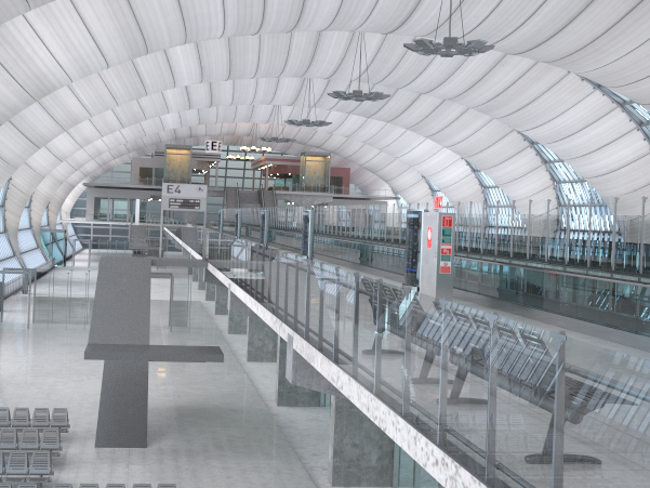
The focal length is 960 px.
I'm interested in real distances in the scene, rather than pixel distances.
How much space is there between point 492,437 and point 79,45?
4200cm

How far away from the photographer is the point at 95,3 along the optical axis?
4245 cm

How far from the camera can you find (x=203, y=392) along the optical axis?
35398mm

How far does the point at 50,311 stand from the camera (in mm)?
51283

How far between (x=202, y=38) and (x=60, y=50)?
836 centimetres

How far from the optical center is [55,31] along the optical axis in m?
43.0

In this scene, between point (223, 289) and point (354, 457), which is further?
point (223, 289)

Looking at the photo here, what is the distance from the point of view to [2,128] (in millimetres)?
60924

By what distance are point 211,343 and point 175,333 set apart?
12.9 feet

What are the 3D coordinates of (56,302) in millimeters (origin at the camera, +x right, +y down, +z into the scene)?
(-14474, 3154, 51344)

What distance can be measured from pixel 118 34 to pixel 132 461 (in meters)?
25.7

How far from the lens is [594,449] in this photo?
4656 millimetres

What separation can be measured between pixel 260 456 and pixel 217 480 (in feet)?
9.18

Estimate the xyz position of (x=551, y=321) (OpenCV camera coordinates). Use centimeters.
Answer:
(376, 129, 1619)

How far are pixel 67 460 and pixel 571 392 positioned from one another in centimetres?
2213

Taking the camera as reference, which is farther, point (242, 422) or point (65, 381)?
point (65, 381)

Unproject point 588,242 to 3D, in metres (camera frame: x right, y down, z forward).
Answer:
(5.00, -0.03, 18.43)

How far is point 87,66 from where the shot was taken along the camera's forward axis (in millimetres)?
46928

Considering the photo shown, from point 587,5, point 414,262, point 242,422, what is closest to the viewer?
point 414,262

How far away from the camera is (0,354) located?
137ft

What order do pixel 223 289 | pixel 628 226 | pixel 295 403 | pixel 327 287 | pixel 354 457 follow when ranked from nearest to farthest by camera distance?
pixel 327 287 < pixel 628 226 < pixel 354 457 < pixel 295 403 < pixel 223 289

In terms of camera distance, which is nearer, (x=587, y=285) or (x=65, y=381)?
(x=587, y=285)

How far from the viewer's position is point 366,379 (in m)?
9.24
